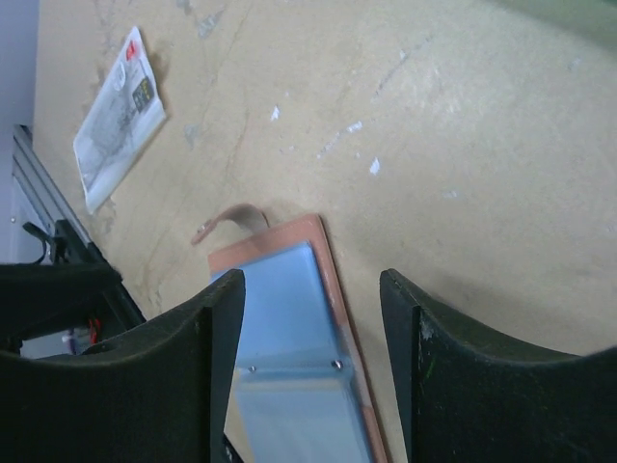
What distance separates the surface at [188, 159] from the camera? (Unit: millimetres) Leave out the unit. 269
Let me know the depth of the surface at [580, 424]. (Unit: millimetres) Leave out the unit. 42
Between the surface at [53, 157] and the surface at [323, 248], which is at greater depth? surface at [53, 157]
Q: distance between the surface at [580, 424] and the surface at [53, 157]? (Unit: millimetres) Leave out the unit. 553
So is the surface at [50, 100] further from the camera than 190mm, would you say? Yes
